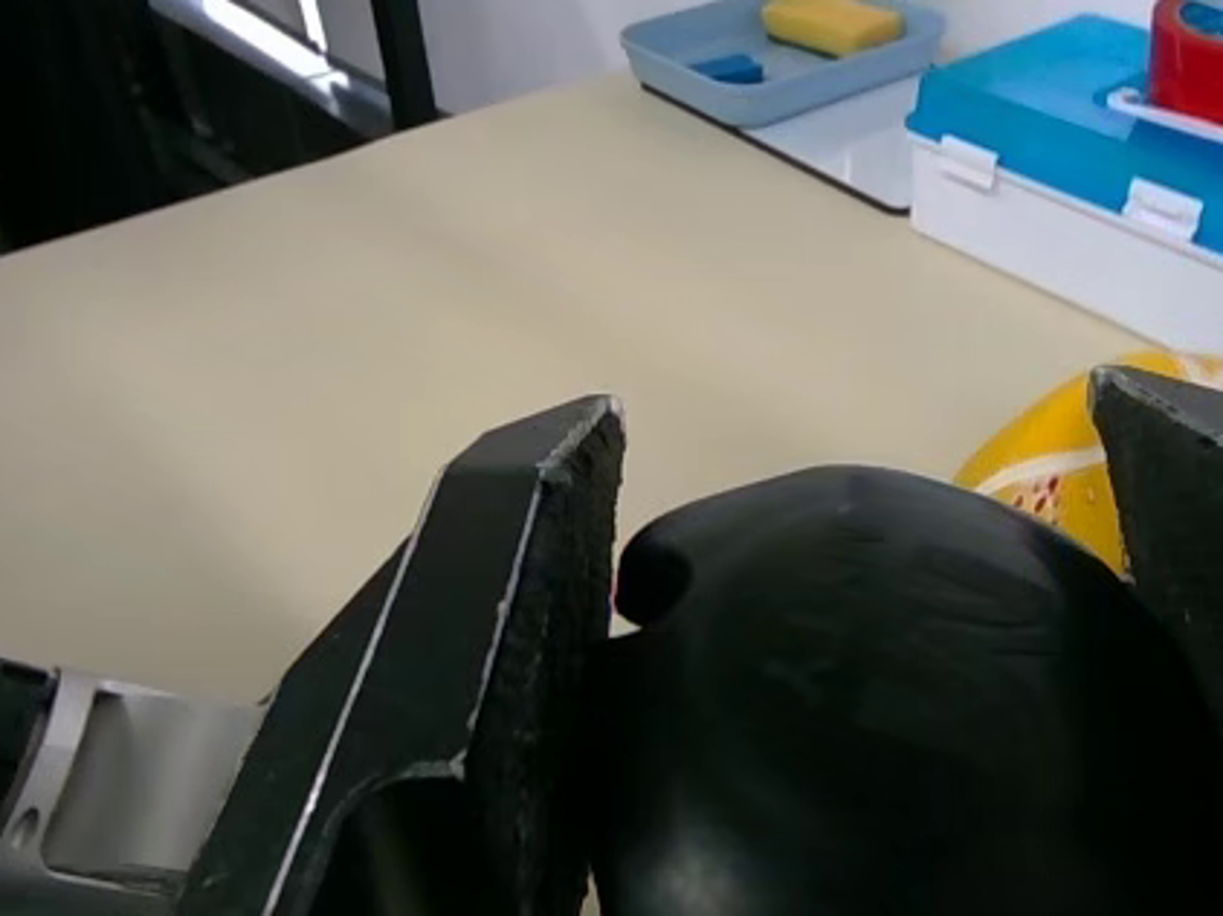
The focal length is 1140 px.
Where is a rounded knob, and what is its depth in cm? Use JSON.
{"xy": [891, 766], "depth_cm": 6.6}
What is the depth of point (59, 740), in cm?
28.5
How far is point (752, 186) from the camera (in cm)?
75.6
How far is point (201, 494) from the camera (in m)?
0.517
